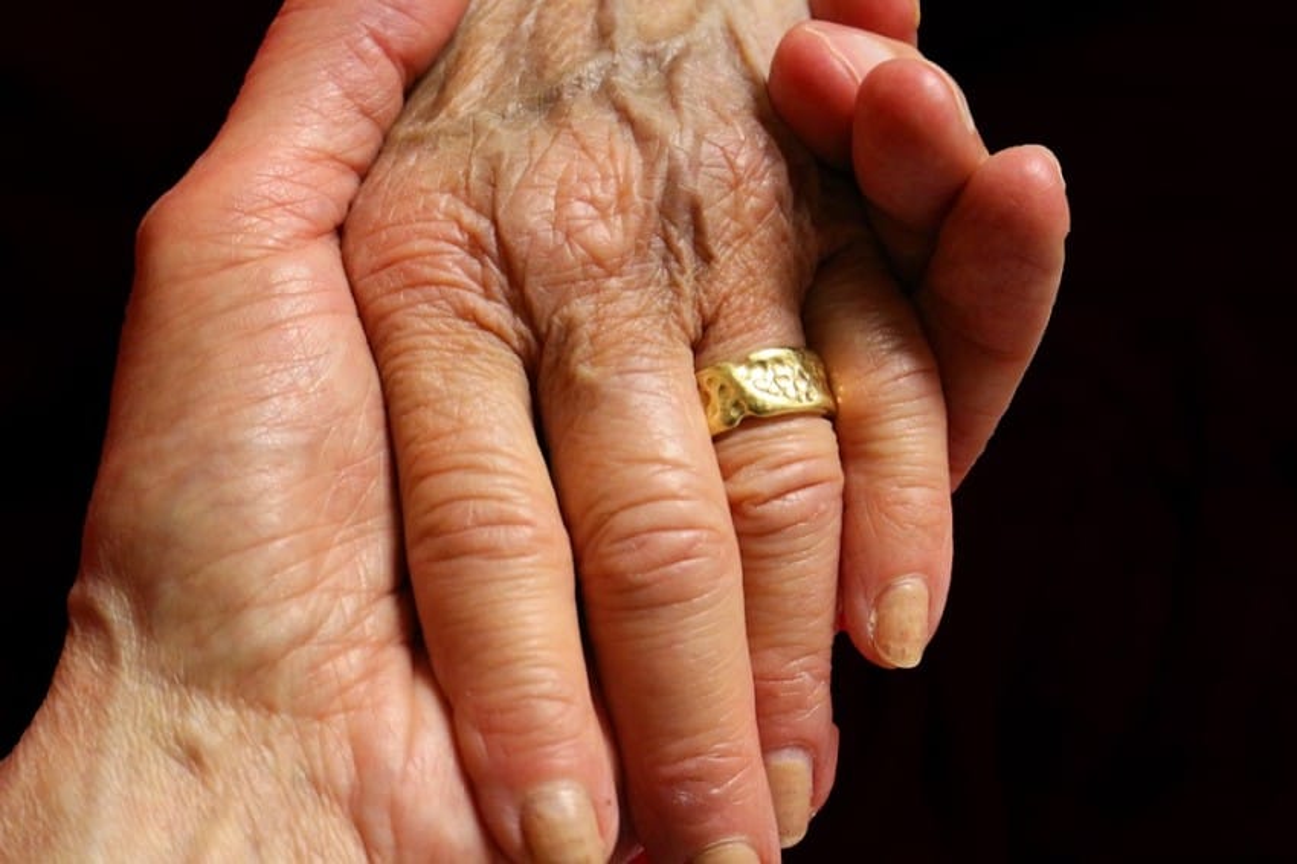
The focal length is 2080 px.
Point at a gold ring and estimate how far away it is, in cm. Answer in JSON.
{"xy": [765, 388], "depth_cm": 30.7}
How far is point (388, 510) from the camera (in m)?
0.31
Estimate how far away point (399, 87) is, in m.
0.33
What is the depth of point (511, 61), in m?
0.33
